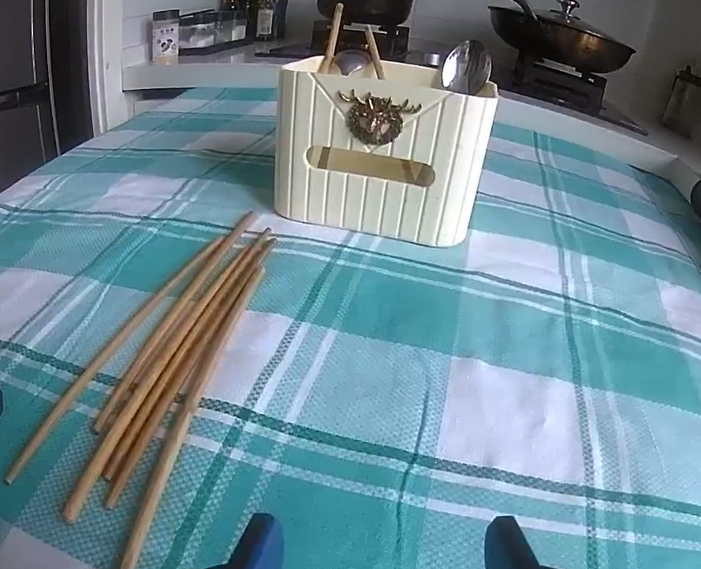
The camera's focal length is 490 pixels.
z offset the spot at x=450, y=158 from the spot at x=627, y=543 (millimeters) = 165
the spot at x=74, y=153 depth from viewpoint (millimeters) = 558
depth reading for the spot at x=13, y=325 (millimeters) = 269
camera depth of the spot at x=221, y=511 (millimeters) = 178
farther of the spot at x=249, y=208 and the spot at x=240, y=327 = spot at x=249, y=208
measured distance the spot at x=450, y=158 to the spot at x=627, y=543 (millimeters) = 270
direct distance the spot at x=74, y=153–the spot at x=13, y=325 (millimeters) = 381
